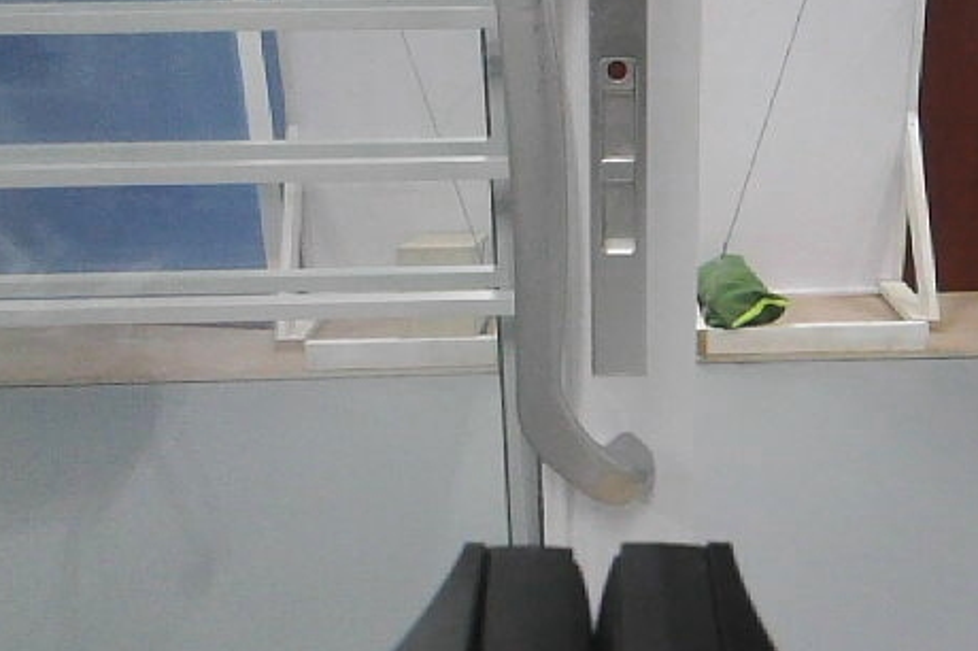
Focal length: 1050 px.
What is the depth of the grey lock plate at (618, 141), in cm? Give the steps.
True size: about 2.5 cm
Endpoints: (592, 141), (645, 141)
Size in the image = 645 - 592 = 53 px
Depth = focal length * true size / size in the image = 1050 * 2.5 / 53 = 49.5 cm
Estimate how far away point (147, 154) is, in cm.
51.7
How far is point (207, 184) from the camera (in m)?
0.522
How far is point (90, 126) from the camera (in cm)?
51.3
